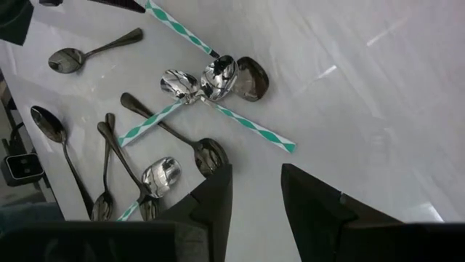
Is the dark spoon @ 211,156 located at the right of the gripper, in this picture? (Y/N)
N.
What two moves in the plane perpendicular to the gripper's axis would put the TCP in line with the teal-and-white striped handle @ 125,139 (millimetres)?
left by 159; down by 65
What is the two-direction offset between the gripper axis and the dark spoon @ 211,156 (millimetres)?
left by 35; down by 58
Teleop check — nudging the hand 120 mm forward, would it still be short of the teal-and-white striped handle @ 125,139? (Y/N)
Y.
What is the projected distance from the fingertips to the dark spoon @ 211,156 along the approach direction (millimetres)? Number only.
134
